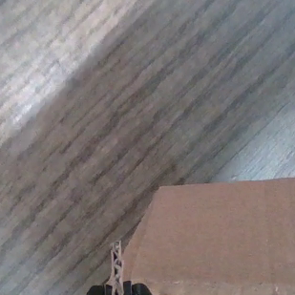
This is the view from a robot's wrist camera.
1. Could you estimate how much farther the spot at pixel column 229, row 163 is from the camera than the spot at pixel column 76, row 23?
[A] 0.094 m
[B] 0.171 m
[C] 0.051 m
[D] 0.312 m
C
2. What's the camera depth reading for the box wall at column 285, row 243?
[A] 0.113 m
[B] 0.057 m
A
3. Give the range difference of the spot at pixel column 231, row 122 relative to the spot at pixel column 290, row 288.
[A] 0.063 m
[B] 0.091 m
B
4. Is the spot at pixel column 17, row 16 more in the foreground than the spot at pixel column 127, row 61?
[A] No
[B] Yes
B
